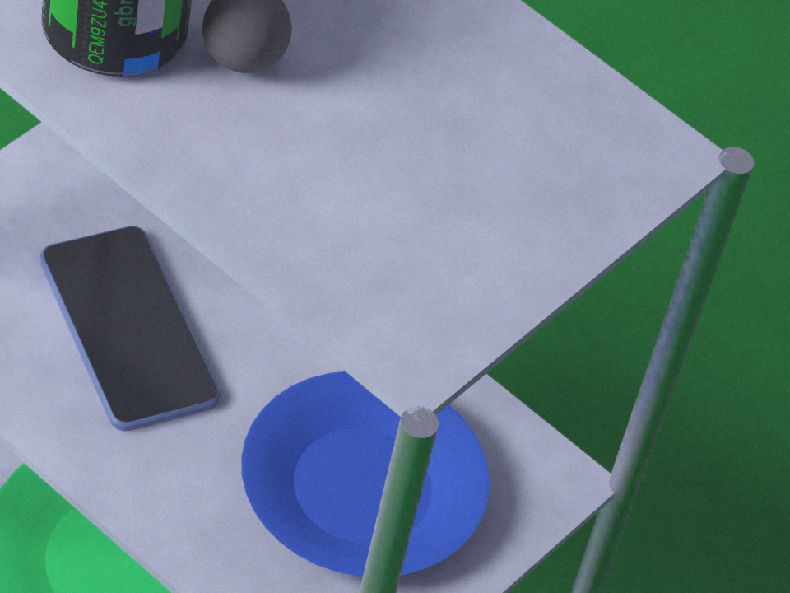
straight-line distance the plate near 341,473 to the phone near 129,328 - 0.5 feet
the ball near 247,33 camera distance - 5.0 feet
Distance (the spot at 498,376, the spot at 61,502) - 1.2 feet
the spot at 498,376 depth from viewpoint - 7.4 feet
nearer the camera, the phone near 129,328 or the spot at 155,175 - the spot at 155,175
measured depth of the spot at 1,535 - 6.8 feet
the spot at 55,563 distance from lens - 6.8 feet
